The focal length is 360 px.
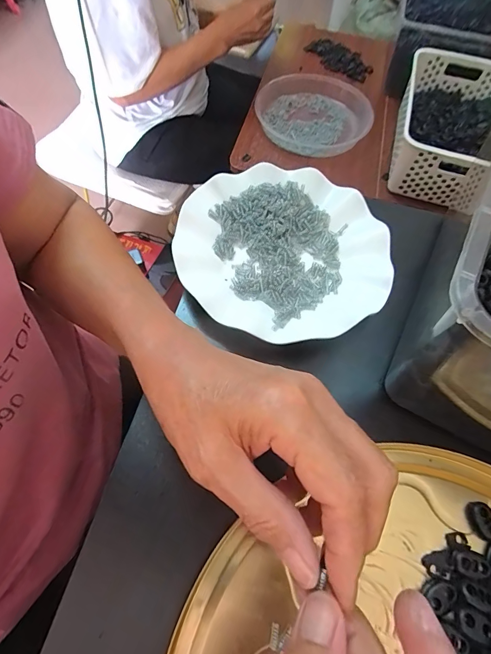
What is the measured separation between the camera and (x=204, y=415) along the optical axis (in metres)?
0.164

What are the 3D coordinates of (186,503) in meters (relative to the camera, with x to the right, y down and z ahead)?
(-0.063, 0.187, 0.393)

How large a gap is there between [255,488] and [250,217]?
24.2cm

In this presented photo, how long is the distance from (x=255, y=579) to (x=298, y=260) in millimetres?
258

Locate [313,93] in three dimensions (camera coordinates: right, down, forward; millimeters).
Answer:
(155, -532, 812)

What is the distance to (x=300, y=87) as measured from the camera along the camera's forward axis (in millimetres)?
816

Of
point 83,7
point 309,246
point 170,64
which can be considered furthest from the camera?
point 170,64

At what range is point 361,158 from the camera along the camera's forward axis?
0.755 meters

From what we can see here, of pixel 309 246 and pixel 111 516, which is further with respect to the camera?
pixel 111 516

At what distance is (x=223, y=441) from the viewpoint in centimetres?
16.1

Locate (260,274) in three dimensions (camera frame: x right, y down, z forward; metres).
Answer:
(0.012, -0.047, 0.315)

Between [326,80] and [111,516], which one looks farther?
[326,80]

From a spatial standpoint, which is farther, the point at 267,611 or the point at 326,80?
the point at 326,80

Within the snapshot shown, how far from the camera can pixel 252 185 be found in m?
0.342

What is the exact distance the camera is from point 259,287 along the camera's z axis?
30.8 centimetres

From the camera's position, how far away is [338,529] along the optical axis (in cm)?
14.3

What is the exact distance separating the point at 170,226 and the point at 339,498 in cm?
105.9

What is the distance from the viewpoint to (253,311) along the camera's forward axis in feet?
0.978

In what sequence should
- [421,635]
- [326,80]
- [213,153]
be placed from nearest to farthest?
[421,635] < [326,80] < [213,153]

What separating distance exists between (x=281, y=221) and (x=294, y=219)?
0.050ft

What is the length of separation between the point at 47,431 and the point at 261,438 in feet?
0.636

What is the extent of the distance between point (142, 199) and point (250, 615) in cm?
87.6

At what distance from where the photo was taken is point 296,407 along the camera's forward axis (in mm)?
153
